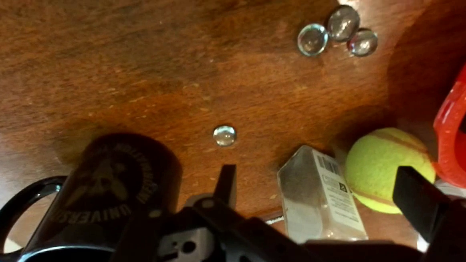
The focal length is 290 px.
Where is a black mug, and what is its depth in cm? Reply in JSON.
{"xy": [115, 187], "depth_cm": 18.3}
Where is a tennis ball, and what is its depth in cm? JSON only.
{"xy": [380, 169], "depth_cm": 20.2}
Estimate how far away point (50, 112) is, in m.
0.210
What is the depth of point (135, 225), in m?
0.100
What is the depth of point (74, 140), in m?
0.227
